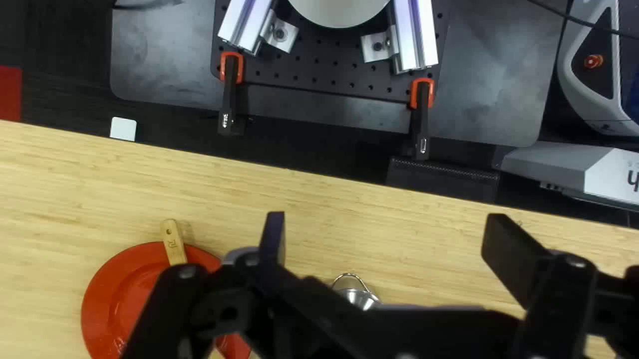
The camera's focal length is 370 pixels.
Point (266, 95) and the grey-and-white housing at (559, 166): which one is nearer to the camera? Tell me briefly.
Out of point (266, 95) and the grey-and-white housing at (559, 166), closest to the camera is point (266, 95).
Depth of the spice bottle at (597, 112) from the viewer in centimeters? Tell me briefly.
There isn't a spice bottle in this view.
